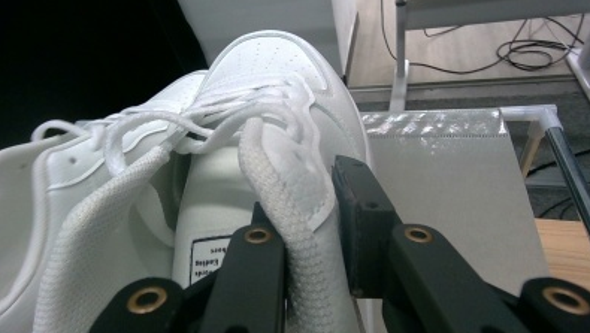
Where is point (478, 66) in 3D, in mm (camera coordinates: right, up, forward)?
(916, 499, 1618)

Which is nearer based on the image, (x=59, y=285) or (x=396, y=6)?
(x=59, y=285)

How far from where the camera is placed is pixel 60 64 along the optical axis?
1033 mm

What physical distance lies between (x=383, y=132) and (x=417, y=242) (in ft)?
0.68

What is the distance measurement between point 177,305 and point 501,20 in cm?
172.3

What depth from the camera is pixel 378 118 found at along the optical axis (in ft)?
0.90

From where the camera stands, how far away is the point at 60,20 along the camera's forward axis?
1.01 meters

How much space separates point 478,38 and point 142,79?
172.2 centimetres

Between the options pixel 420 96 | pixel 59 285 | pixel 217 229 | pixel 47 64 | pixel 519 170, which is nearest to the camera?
pixel 59 285

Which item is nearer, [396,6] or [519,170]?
[519,170]

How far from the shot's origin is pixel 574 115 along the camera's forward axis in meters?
1.28

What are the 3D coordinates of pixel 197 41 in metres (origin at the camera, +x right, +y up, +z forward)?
(-0.500, 0.646, 1.653)

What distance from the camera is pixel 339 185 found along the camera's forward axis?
0.09 metres

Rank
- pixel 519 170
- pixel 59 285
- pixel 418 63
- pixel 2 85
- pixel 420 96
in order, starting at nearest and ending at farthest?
1. pixel 59 285
2. pixel 519 170
3. pixel 2 85
4. pixel 420 96
5. pixel 418 63

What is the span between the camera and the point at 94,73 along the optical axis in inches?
44.58

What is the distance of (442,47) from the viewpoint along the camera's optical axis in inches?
70.08

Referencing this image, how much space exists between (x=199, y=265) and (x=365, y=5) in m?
2.56

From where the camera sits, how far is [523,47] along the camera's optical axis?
1639mm

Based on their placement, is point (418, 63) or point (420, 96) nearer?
point (420, 96)

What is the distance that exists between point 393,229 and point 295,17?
1.58 meters

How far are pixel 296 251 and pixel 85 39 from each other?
1320 millimetres

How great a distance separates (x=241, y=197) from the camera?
0.348 ft

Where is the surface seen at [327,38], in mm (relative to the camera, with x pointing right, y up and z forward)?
(156, 611, 1539)
